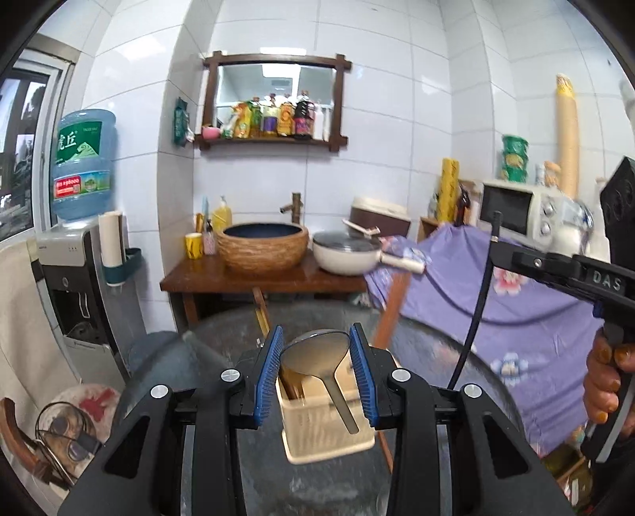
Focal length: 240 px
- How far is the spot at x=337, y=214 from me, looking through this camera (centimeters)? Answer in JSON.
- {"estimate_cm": 128.2}
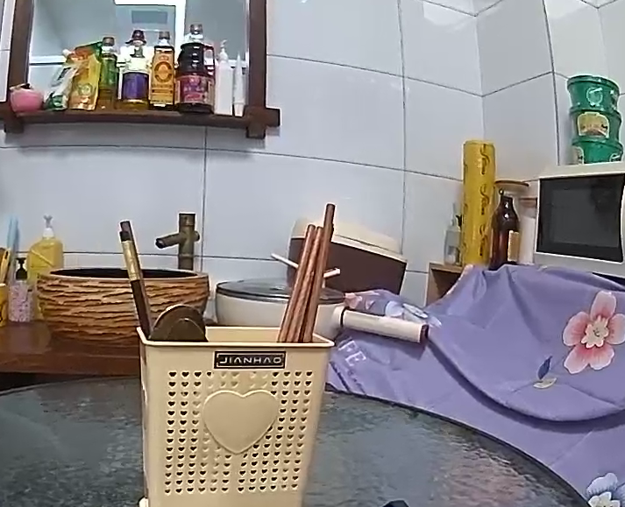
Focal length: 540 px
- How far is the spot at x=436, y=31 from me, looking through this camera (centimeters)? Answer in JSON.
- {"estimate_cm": 166.3}
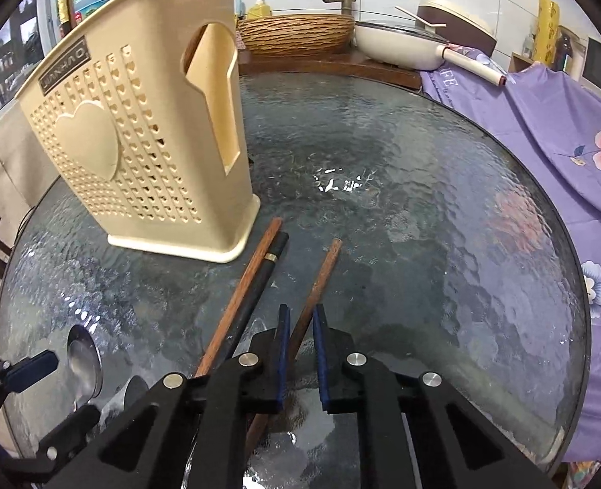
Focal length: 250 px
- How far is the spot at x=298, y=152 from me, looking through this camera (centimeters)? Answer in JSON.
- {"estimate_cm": 23.4}
